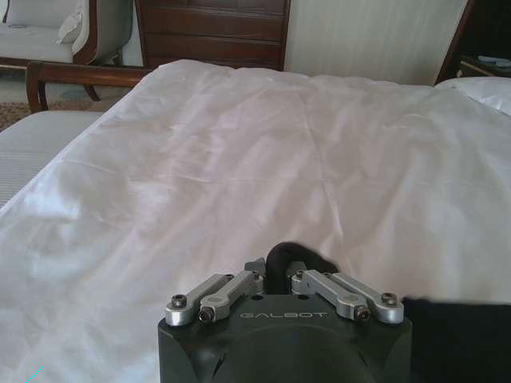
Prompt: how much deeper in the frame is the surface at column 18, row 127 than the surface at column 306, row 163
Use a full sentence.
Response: The depth of the surface at column 18, row 127 exceeds that of the surface at column 306, row 163 by 43.9 centimetres.

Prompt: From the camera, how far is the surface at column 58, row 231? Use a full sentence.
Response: The surface at column 58, row 231 appears at a camera distance of 40.4 centimetres.

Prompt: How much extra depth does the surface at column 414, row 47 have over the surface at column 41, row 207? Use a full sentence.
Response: The surface at column 414, row 47 sits deeper in the scene than the surface at column 41, row 207, by 249.9 centimetres.

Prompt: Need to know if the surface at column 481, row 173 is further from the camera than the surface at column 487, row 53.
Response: No

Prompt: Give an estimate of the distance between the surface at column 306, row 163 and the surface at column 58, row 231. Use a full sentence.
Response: Going straight from the surface at column 306, row 163 to the surface at column 58, row 231 covers 41.3 centimetres.

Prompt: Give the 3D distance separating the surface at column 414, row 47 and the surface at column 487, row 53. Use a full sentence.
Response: In the real scene, the surface at column 414, row 47 and the surface at column 487, row 53 are separated by 59.0 centimetres, point to point.

